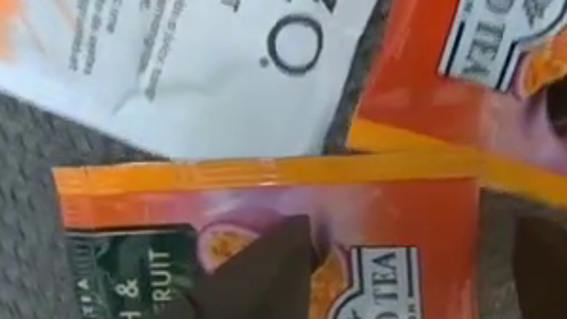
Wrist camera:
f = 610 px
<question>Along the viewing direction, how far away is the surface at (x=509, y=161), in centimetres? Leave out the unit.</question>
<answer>10.0</answer>
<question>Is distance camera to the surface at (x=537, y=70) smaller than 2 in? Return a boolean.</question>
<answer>False</answer>
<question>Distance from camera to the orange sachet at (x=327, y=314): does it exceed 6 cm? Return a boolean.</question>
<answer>True</answer>
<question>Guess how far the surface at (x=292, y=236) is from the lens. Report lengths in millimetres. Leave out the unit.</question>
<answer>94</answer>
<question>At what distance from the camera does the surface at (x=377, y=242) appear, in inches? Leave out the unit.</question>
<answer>4.2</answer>
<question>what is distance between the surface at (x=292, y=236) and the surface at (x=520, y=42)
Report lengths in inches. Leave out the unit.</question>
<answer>1.9</answer>
